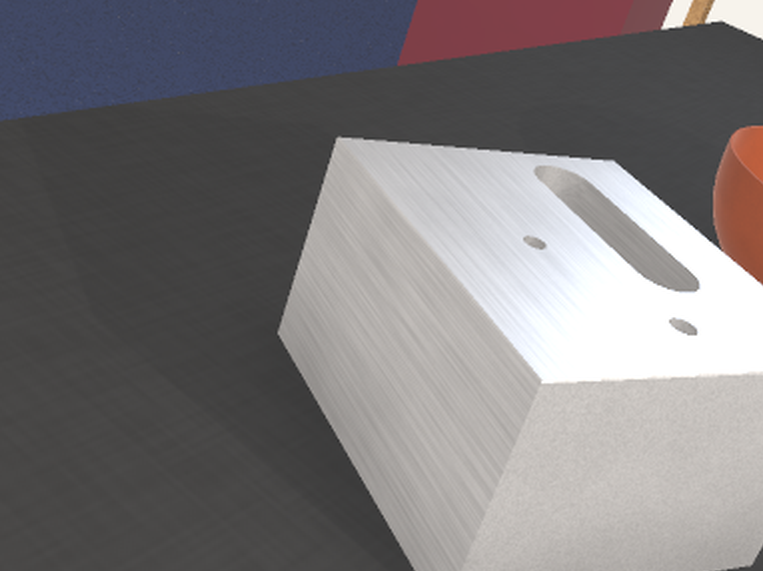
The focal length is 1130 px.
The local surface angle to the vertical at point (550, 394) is 0 deg.
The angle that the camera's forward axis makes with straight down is 62 deg.
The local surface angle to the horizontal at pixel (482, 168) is 0 deg.
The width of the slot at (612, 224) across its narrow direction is 0.022m.
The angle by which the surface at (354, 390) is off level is 90 deg.
